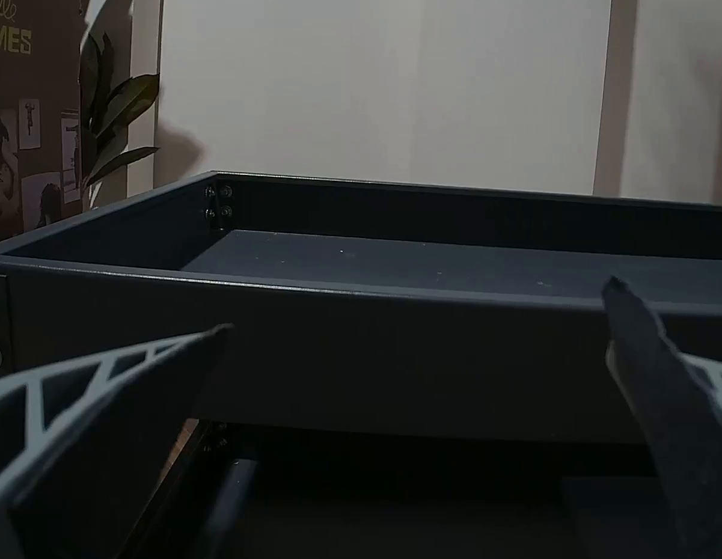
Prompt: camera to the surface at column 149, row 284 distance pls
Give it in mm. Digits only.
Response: 228

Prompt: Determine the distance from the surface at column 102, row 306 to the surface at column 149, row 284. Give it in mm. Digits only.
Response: 22

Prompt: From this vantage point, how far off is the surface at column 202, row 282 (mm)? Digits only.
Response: 225

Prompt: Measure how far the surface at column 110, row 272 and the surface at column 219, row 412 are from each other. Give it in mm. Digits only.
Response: 69

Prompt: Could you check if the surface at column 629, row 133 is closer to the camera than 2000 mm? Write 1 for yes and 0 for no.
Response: 1

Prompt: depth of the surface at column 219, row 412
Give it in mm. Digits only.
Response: 242

